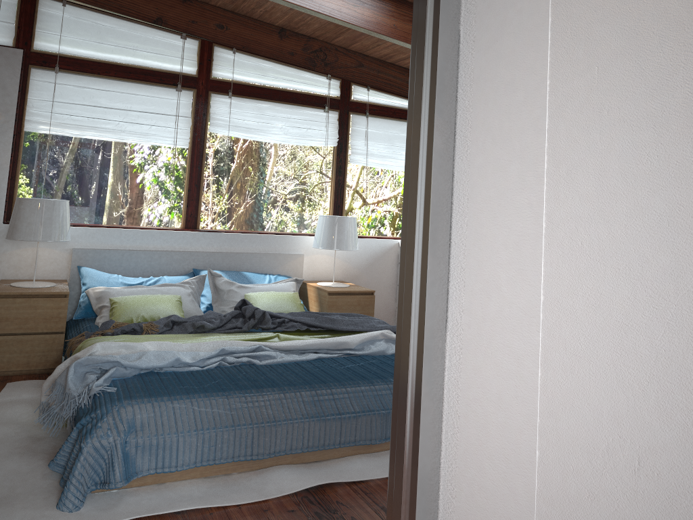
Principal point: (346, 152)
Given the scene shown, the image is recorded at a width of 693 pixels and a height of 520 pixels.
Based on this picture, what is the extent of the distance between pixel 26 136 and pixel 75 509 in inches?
122

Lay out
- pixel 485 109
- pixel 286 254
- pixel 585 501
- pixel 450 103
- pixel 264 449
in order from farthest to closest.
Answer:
pixel 286 254
pixel 264 449
pixel 450 103
pixel 485 109
pixel 585 501

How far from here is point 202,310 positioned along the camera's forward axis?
4455mm

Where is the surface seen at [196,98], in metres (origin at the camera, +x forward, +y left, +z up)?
(5.06, 1.28, 0.46)

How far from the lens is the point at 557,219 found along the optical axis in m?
0.87

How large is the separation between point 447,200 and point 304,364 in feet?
7.95

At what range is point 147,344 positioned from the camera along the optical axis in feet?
10.0

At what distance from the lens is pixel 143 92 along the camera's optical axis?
15.9 feet

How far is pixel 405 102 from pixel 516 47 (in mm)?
5021

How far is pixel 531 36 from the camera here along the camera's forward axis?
96 centimetres

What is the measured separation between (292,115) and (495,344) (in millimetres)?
4564

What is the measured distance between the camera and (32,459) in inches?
97.6

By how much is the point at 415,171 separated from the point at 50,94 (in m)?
4.20

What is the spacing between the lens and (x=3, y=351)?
366cm

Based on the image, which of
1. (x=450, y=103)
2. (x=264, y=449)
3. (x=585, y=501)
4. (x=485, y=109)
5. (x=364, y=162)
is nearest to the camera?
(x=585, y=501)

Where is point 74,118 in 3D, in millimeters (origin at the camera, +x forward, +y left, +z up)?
(4587, 2116, 269)

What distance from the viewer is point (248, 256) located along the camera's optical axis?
5000 millimetres

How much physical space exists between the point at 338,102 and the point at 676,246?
502 cm

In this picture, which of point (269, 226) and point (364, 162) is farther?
point (364, 162)

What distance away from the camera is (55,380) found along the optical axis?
270 cm

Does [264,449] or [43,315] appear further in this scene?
[43,315]

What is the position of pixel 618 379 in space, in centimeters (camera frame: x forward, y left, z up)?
(76, -35, -29)

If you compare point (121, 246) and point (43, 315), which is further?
point (121, 246)
